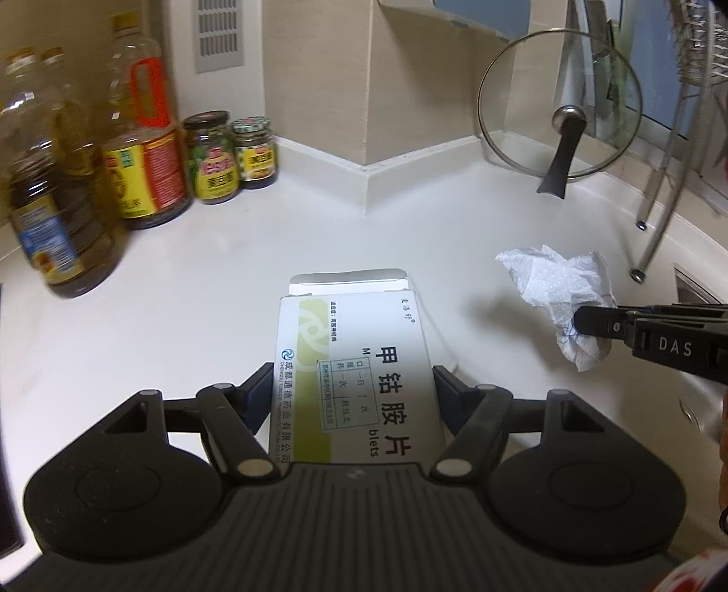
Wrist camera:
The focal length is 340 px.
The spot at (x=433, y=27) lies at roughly 13.3 in from the camera.
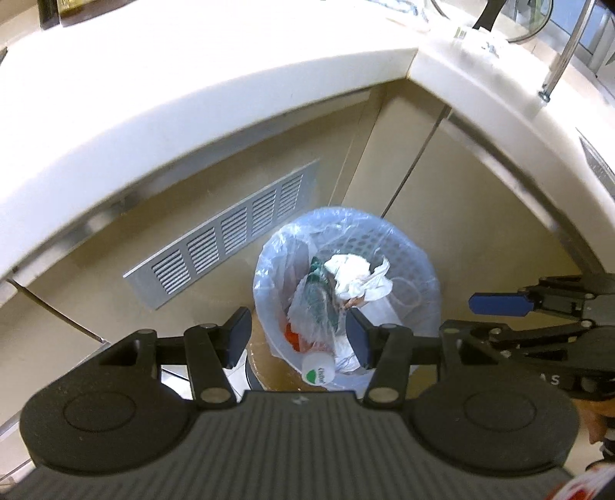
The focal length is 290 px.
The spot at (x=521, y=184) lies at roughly 8.9 in from the camera.
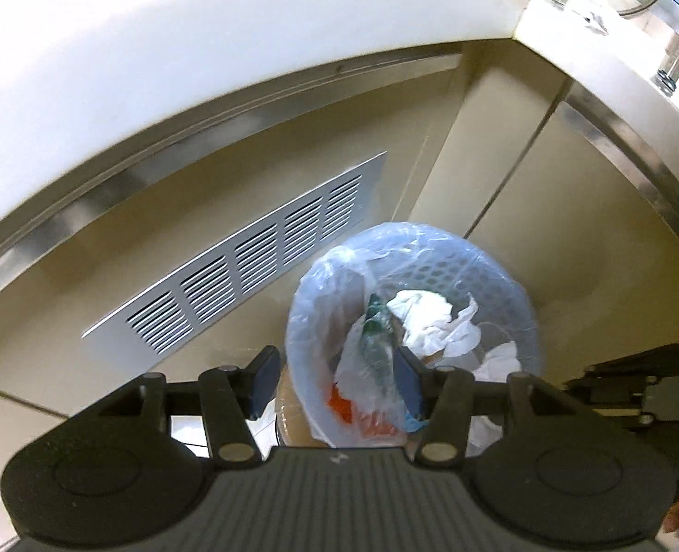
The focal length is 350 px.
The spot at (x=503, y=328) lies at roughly 13.0 in from the camera.
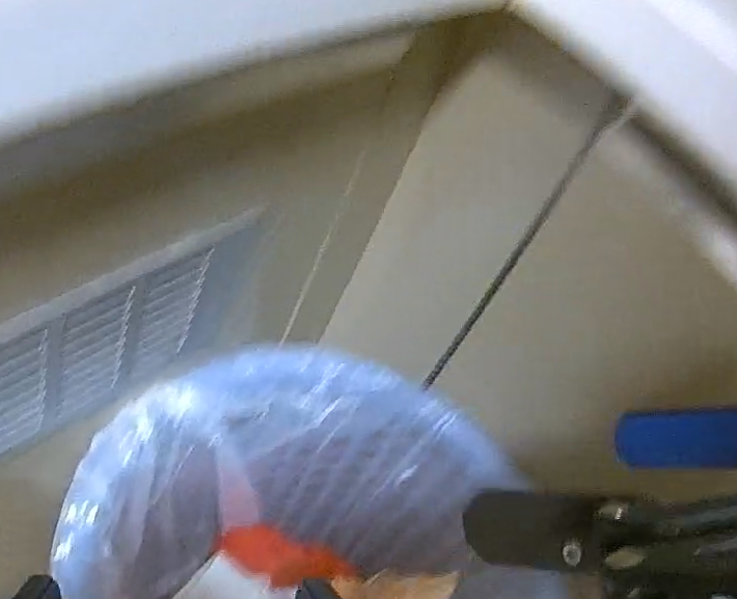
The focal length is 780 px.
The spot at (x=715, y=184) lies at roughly 10.4 in from the camera.
